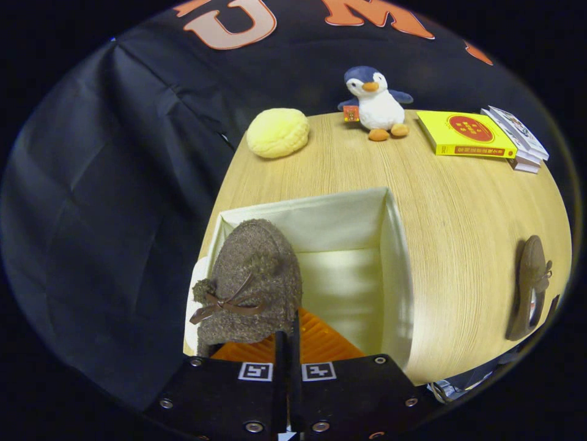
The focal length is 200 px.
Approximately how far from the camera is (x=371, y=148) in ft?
1.46

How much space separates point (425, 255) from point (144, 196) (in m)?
0.98

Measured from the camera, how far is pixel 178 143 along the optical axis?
2.565ft

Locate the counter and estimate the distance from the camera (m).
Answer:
[457, 232], 0.279 m

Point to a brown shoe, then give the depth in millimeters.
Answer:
(253,285), 124 millimeters

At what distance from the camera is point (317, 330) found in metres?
0.10

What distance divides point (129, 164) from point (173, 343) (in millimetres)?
918

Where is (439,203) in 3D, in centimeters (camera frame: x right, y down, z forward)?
(28.9, -4.1, 31.8)

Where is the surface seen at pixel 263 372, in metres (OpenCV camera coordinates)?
(-0.011, 0.069, 0.057)

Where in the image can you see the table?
(457, 202)

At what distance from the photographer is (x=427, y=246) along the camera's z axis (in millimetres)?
294

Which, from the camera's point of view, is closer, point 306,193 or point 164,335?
point 306,193

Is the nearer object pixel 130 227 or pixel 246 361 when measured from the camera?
pixel 246 361

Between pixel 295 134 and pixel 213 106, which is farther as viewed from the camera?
pixel 213 106

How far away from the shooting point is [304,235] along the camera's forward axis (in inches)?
10.69

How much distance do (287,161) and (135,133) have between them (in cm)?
77.0

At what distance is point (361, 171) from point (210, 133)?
82.8 cm

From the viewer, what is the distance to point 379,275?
0.900 feet

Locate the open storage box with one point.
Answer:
(397, 258)

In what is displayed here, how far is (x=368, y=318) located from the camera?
248mm

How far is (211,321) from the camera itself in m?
0.10
